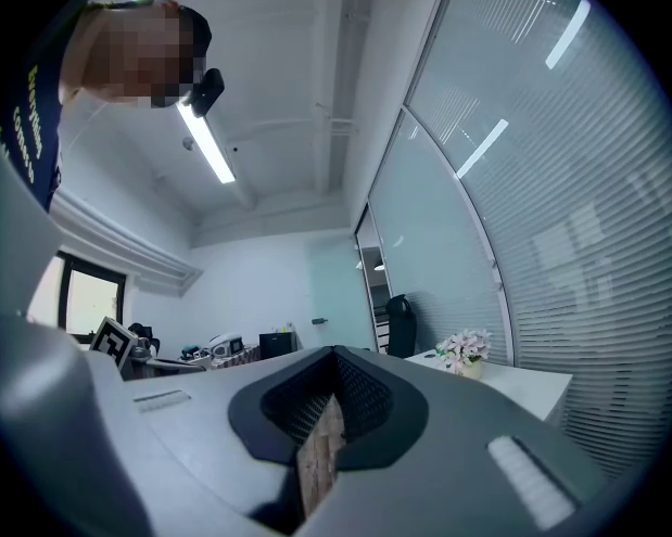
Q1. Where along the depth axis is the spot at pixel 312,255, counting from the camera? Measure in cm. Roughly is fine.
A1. 271 centimetres.

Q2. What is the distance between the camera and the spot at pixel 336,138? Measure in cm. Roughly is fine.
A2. 218 centimetres.

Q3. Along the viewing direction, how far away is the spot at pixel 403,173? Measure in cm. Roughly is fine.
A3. 113 centimetres.

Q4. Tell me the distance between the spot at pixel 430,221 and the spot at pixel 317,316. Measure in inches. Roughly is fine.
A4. 80 inches.

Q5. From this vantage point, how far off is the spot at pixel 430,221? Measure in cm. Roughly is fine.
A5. 94 centimetres.

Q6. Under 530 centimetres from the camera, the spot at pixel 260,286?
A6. Yes.

